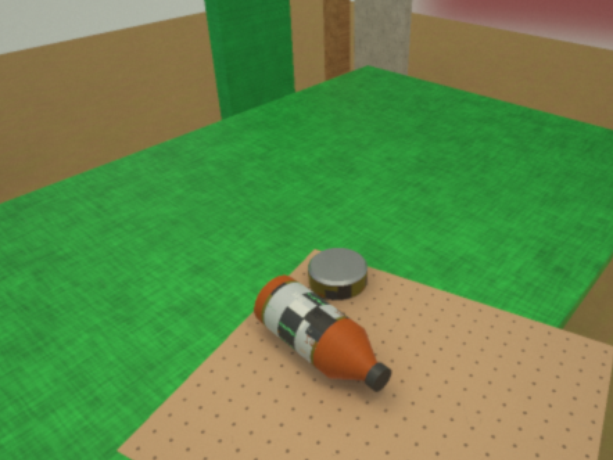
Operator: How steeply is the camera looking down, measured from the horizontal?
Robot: ~34°
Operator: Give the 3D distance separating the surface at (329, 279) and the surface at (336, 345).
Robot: ~151 mm
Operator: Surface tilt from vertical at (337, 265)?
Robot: ~90°
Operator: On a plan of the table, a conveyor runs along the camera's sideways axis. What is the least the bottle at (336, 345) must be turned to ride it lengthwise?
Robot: ~49°
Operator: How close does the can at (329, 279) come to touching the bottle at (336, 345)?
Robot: ~31 mm
